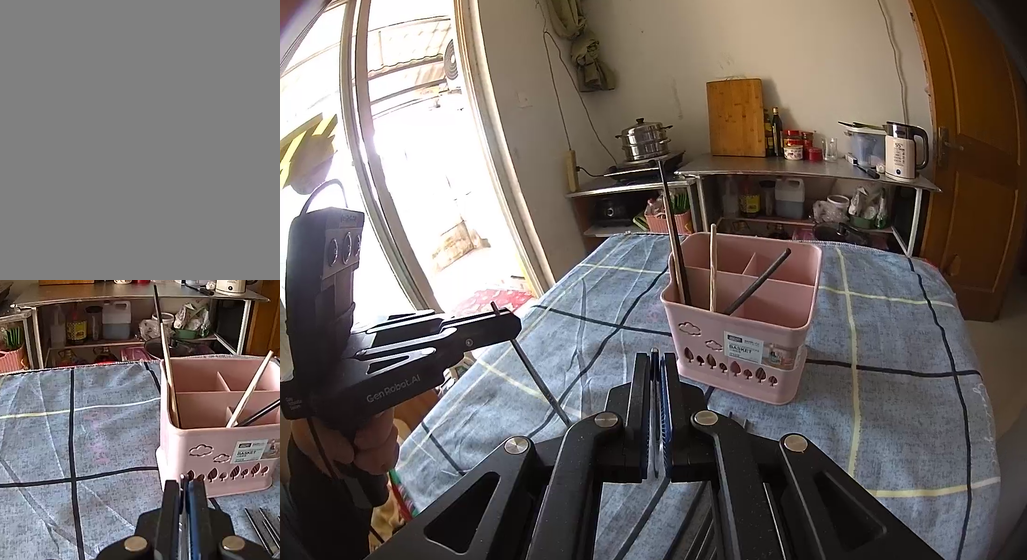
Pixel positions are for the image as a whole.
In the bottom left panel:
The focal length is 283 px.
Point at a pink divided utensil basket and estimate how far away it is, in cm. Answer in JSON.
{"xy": [223, 448], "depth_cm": 29.7}
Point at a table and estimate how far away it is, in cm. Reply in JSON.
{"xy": [25, 466], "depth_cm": 33.8}
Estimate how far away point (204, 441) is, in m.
0.287
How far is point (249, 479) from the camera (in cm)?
34.6
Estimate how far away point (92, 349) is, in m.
1.547
